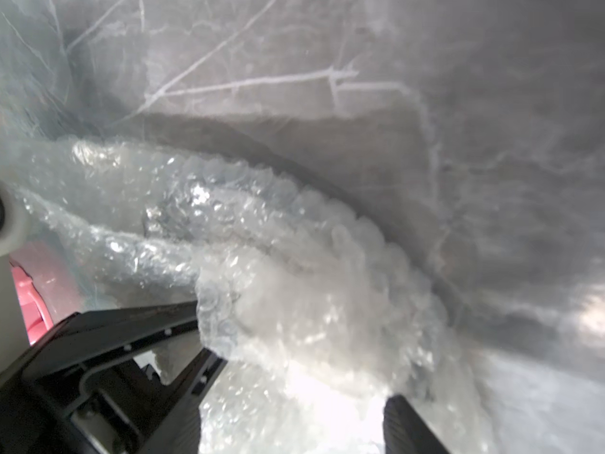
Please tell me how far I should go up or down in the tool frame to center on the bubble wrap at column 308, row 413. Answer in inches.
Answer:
1.5 inches down
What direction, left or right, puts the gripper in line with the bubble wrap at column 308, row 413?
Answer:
right
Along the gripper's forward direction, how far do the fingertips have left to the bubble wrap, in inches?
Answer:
1.1 inches
